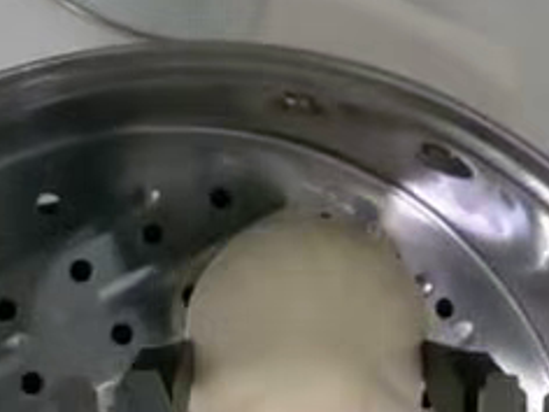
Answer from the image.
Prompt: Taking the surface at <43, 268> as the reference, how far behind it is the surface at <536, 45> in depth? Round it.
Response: 8 inches

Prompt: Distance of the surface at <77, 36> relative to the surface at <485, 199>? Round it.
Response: 9 inches

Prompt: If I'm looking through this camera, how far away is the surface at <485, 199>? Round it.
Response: 10 inches

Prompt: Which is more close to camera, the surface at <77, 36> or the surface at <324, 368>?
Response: the surface at <324, 368>

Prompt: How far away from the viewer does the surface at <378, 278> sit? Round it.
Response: 9 inches

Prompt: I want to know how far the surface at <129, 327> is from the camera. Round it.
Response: 10 inches

